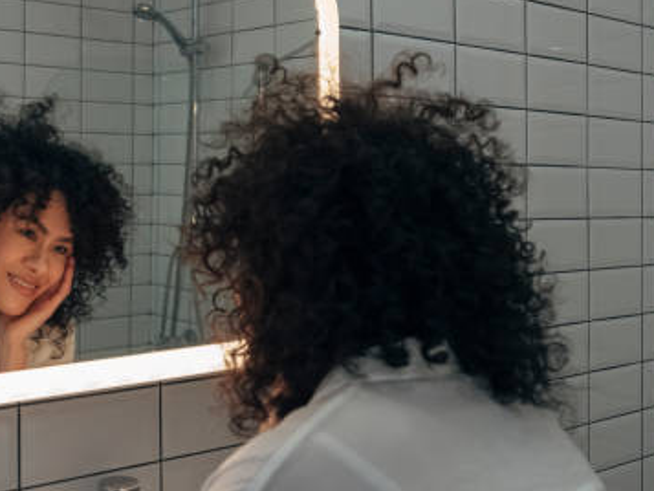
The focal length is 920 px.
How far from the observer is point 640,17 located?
6.83ft

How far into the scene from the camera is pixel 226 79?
1.31 meters

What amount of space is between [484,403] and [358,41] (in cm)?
81

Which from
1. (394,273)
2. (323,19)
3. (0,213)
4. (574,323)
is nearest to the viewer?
(394,273)

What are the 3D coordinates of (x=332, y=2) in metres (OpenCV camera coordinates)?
(0.01, -0.38, 1.43)

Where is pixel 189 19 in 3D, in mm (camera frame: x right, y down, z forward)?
(-192, -317, 1271)

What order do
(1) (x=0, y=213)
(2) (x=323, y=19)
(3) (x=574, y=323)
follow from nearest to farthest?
(1) (x=0, y=213)
(2) (x=323, y=19)
(3) (x=574, y=323)

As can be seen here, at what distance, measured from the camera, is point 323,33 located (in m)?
1.42

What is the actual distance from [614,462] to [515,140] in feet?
2.48

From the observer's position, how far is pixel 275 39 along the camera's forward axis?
1376 millimetres

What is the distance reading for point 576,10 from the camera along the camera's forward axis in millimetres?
1910

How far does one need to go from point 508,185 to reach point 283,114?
27 centimetres

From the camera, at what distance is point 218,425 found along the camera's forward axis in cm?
135

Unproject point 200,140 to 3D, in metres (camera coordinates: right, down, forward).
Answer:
(-0.18, -0.15, 1.28)

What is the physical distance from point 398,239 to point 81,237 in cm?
53

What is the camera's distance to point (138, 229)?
4.01ft

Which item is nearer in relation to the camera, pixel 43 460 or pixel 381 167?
pixel 381 167

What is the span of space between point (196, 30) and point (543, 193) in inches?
34.0

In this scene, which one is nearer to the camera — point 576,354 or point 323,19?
point 323,19

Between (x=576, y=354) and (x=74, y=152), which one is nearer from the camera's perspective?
(x=74, y=152)

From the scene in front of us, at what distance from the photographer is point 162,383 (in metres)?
1.28

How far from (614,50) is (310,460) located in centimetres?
154

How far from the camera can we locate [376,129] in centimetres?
86
